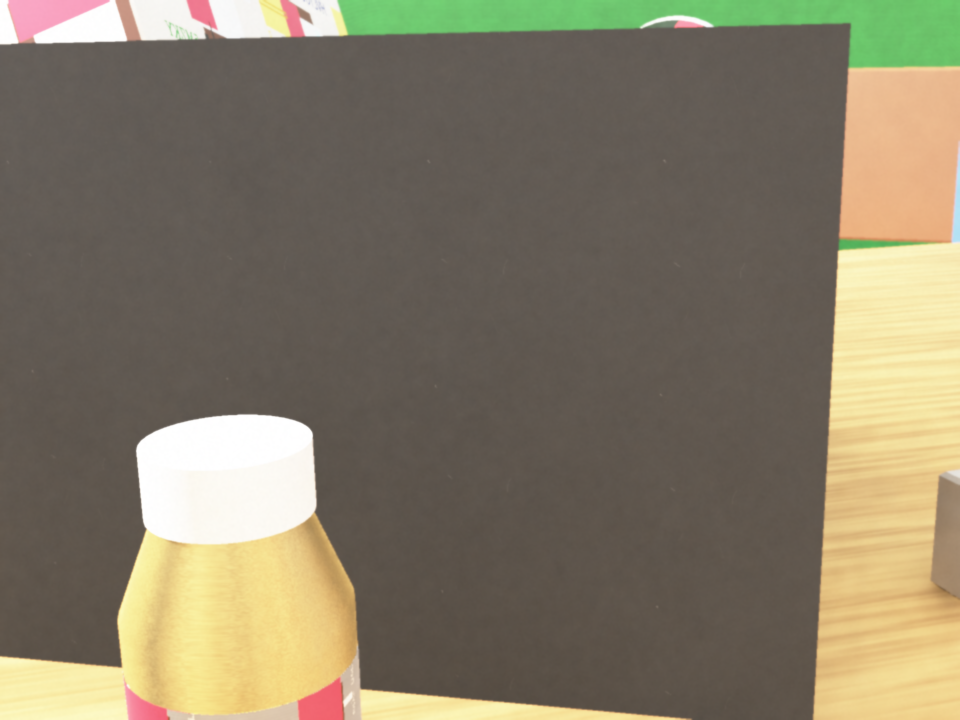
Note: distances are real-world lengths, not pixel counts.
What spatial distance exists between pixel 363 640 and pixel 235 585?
12.6 cm

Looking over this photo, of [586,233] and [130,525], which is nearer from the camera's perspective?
[586,233]

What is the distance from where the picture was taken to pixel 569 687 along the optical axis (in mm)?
313

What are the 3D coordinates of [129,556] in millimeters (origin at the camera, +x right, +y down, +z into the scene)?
(-96, 54, 330)

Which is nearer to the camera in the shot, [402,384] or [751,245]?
[751,245]

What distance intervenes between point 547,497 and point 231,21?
0.659ft

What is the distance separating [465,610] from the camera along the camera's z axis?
12.33 inches

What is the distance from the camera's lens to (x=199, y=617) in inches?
7.90

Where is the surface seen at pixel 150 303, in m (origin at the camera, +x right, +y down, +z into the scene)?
(-0.084, -0.014, 0.310)

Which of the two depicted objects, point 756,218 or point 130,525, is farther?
point 130,525

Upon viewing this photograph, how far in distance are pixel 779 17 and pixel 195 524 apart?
12.208ft

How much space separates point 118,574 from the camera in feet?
1.09

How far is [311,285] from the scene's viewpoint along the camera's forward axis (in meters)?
0.30

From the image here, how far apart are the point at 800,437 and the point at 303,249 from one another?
0.13 meters

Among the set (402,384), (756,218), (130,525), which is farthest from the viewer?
(130,525)

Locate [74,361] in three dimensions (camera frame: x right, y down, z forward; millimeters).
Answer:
(-107, 0, 318)

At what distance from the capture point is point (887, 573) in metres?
0.39

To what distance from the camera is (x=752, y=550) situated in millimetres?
293

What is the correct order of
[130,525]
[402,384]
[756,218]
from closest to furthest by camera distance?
[756,218], [402,384], [130,525]

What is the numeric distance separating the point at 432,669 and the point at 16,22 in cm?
21.3

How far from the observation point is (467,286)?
291mm

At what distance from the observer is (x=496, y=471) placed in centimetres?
30.2

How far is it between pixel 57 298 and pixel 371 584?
0.11 metres
